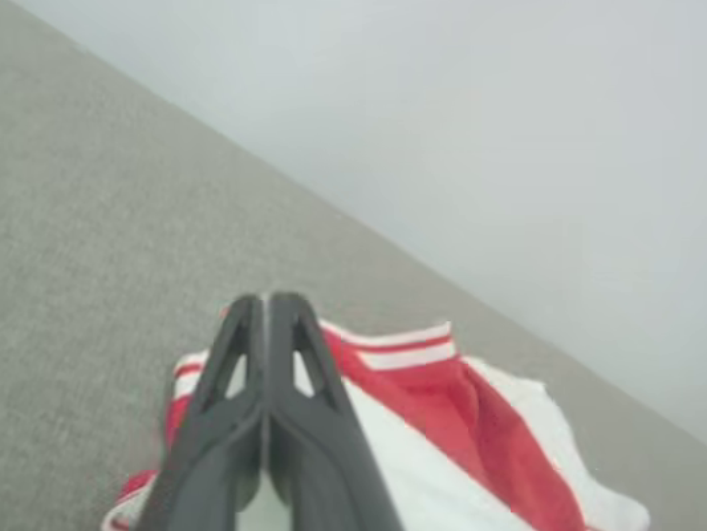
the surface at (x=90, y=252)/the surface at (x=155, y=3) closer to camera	the surface at (x=90, y=252)
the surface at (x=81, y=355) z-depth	0.21 m
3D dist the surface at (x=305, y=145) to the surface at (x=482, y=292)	0.25 m
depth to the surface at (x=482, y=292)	0.72 m
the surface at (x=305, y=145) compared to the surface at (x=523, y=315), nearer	the surface at (x=305, y=145)
